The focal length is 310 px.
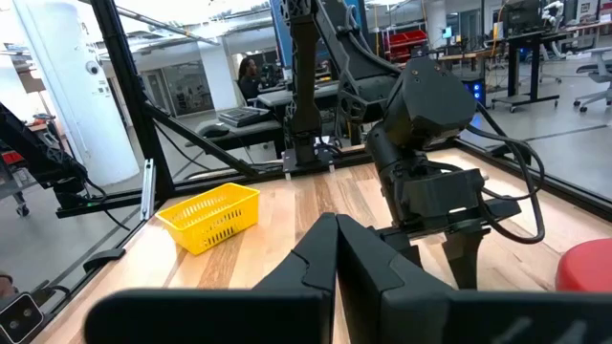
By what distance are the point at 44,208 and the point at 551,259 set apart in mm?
4739

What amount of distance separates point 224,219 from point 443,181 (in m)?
0.351

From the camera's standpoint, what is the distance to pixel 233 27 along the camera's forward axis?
430.3 cm

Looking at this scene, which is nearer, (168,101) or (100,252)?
(100,252)

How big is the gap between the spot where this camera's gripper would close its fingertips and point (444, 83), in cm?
22.3

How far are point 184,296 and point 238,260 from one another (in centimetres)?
44.1

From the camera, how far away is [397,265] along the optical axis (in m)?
0.068

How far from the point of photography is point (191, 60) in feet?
14.085

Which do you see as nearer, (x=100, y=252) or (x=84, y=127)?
(x=100, y=252)

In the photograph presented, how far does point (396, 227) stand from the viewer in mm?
318

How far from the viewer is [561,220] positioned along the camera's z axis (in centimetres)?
40.6

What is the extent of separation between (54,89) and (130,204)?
11.087 ft

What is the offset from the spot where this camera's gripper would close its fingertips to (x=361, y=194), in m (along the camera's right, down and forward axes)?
(0.095, 0.021, 0.487)

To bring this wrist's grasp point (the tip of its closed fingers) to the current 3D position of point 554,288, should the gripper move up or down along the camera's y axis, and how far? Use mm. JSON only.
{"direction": "down", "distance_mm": 95}

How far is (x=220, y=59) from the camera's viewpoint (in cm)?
435.7

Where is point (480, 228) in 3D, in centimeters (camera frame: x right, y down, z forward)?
(16.4, 5.2, 29.1)

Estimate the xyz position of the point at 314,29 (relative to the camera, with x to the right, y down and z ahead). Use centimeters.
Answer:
(1.3, -25.1, 53.5)

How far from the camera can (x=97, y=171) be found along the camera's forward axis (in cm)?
348.8

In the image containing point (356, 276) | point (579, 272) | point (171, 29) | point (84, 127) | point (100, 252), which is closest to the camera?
point (356, 276)

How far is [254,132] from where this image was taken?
1152mm

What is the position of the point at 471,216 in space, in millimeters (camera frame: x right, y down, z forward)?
(160, 41, 298)

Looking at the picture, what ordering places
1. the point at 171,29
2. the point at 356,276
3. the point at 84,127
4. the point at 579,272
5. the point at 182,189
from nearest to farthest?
1. the point at 356,276
2. the point at 579,272
3. the point at 182,189
4. the point at 84,127
5. the point at 171,29

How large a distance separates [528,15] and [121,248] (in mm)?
5126

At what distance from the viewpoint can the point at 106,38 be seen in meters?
0.653

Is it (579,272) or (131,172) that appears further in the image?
(131,172)

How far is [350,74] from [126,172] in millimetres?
3895

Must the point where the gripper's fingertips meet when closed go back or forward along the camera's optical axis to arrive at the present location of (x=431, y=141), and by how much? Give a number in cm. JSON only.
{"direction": "forward", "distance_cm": 19.0}
